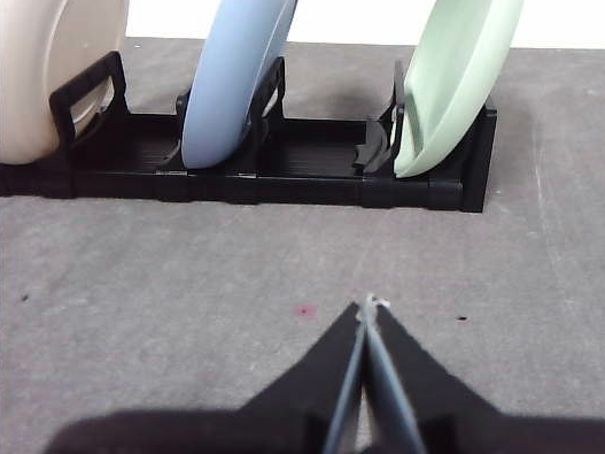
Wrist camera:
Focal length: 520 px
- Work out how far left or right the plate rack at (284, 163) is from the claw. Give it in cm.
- Best guess: 7.2 centimetres to the left.
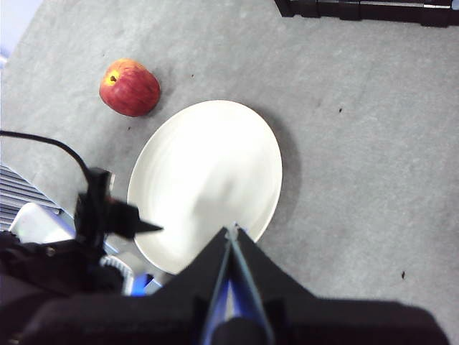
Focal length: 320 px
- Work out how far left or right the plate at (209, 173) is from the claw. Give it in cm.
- Best guess: 3.1 centimetres to the left.
